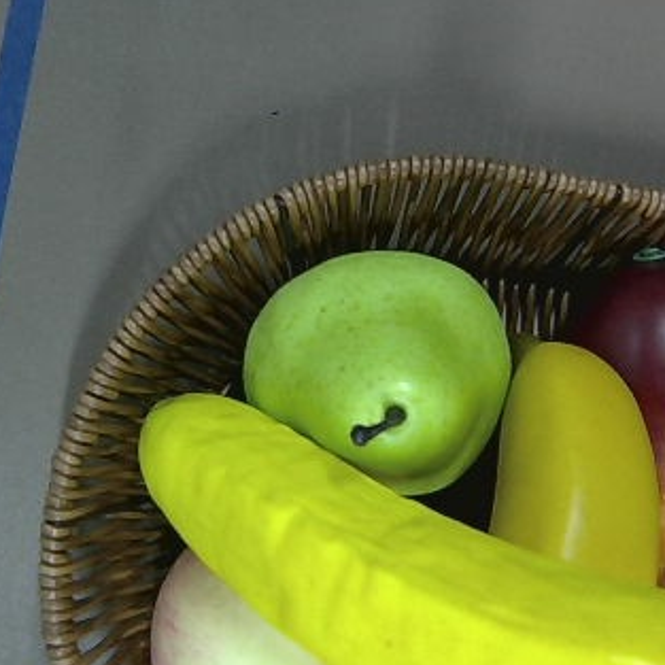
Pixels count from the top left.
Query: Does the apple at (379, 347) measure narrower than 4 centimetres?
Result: No.
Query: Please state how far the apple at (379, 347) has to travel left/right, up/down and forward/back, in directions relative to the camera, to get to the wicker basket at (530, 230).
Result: 5.4 centimetres to the right, then 3.1 centimetres up, then 5.5 centimetres forward.
